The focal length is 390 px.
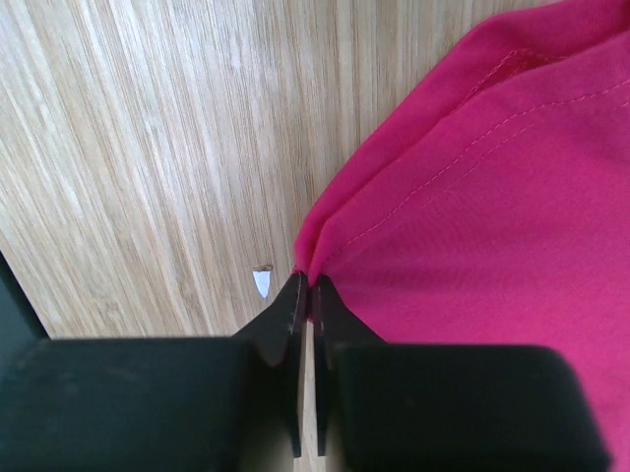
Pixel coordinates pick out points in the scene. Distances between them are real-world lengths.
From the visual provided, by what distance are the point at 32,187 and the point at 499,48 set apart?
15.7cm

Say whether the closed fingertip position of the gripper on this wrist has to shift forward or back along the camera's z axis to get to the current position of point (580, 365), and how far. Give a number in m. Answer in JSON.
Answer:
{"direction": "forward", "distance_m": 0.029}

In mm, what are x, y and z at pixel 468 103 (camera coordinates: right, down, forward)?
(47, -41, 119)

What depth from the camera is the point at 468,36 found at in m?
0.110

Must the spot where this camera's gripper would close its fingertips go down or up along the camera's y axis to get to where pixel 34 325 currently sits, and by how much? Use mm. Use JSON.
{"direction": "down", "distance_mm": 20}

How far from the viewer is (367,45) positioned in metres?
0.112

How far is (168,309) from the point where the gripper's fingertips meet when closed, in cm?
5.9

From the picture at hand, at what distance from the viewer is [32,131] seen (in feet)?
0.397

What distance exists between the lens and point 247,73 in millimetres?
115

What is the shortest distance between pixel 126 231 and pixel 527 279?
0.506 ft

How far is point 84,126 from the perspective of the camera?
12.1 cm

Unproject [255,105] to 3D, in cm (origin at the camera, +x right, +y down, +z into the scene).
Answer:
(-1.9, -4.0, 11.9)

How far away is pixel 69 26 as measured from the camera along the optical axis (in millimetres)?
108

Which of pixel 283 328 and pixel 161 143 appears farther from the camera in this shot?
pixel 161 143

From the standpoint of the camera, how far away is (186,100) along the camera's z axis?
118 mm

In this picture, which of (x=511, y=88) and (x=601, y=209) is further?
(x=601, y=209)

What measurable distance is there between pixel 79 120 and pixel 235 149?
49 mm

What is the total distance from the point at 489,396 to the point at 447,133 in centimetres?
10.6

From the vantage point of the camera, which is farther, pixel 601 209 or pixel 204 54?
pixel 601 209

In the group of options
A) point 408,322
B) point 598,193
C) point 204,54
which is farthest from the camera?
point 408,322

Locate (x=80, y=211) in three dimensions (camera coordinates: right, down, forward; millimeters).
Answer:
(-83, -8, 135)

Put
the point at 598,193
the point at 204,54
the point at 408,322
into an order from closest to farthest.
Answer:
the point at 204,54 → the point at 598,193 → the point at 408,322

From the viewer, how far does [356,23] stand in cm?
11.0

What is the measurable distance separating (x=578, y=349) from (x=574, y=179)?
8.8 centimetres

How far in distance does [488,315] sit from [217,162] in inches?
4.89

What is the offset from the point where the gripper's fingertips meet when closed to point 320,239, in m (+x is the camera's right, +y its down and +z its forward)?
(0.004, -0.017, -0.014)

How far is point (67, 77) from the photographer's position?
114 mm
